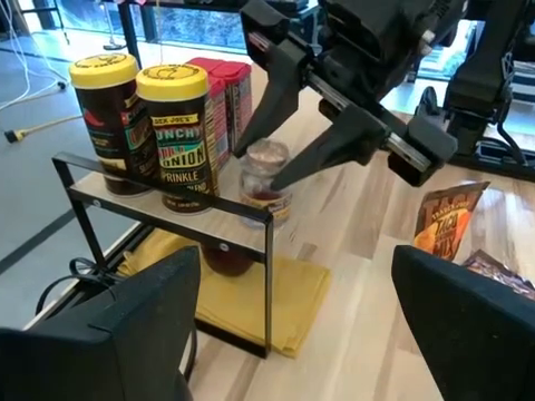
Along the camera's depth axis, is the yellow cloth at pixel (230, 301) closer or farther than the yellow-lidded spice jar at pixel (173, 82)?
farther
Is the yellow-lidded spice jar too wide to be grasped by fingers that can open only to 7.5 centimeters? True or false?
False
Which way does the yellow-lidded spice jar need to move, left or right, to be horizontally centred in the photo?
right
